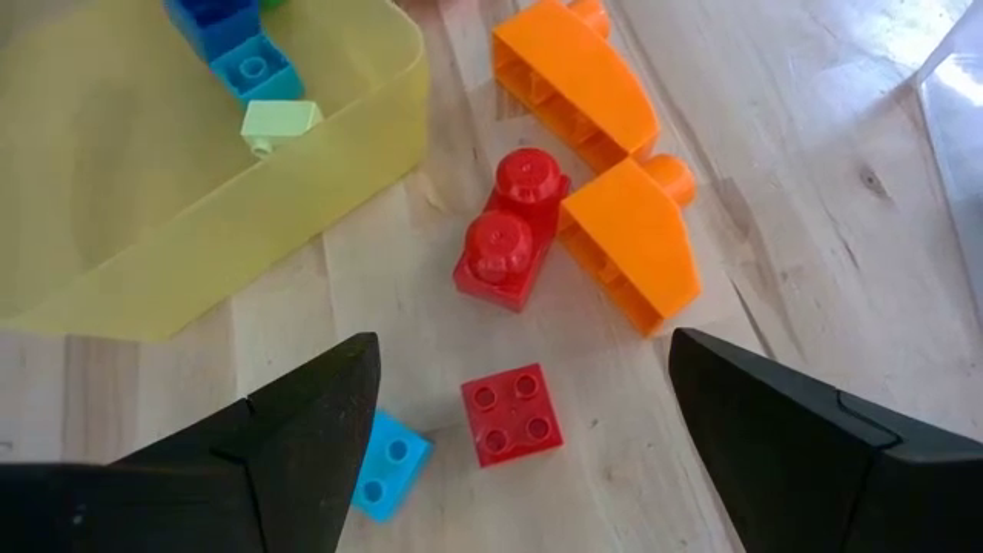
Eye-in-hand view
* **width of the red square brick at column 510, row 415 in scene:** 3.1 cm
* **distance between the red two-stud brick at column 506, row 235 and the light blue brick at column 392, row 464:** 9.5 cm
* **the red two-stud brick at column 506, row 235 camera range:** 19.5 cm
